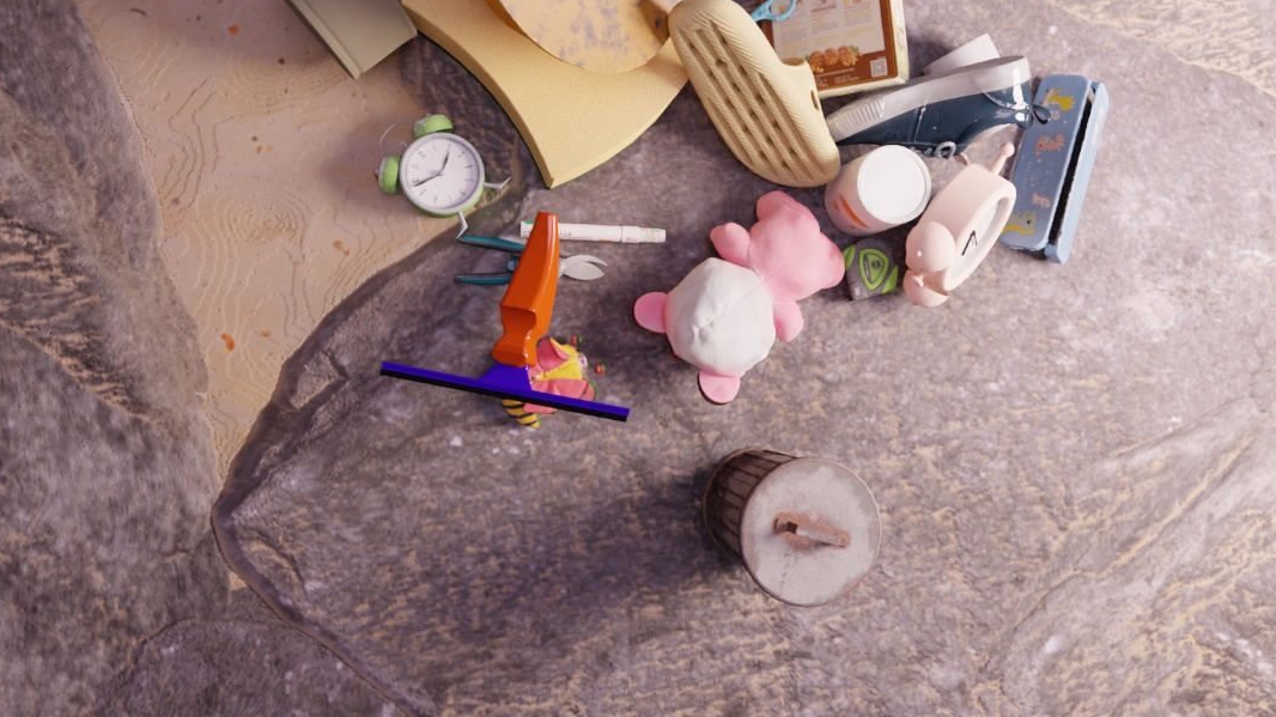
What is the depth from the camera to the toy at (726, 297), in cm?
111.7
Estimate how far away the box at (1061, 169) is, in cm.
123.5
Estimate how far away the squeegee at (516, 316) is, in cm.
106.0
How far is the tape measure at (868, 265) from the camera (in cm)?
117.6
